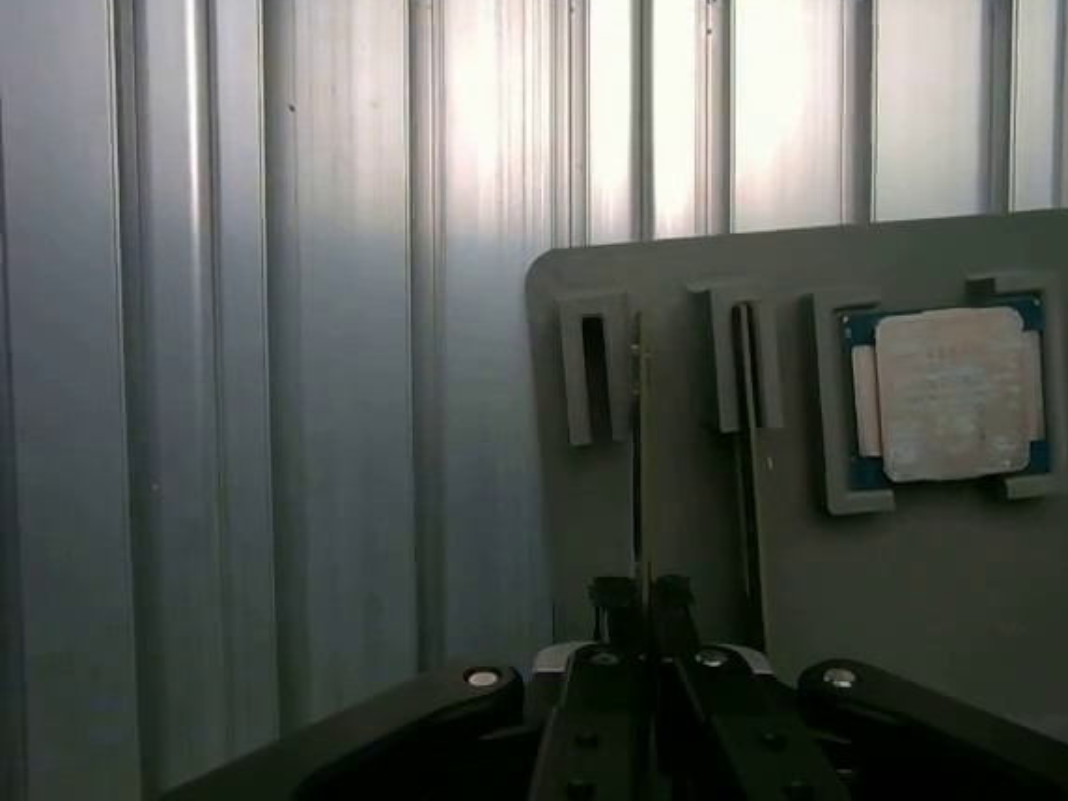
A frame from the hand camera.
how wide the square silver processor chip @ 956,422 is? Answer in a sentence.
Measured across, the square silver processor chip @ 956,422 comes to 0.039 m.

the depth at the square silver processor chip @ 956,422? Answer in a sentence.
Looking through the camera, the square silver processor chip @ 956,422 is about 0.185 m away.

